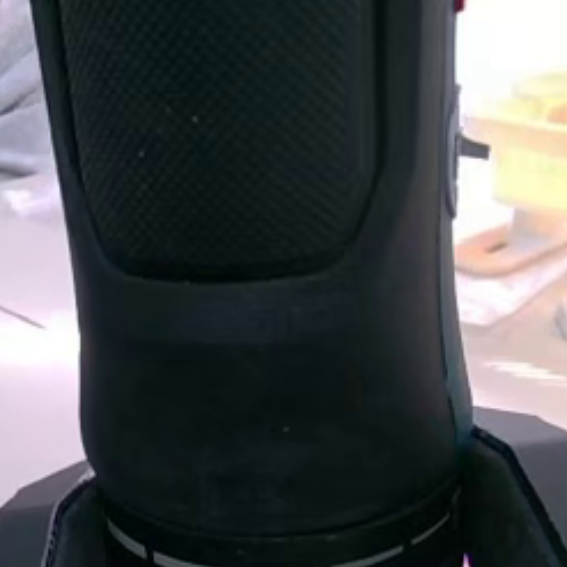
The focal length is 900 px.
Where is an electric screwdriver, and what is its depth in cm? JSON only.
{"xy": [246, 33], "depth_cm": 6.2}
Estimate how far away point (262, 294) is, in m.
0.07
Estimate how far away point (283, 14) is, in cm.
6.1
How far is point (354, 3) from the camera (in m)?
0.06
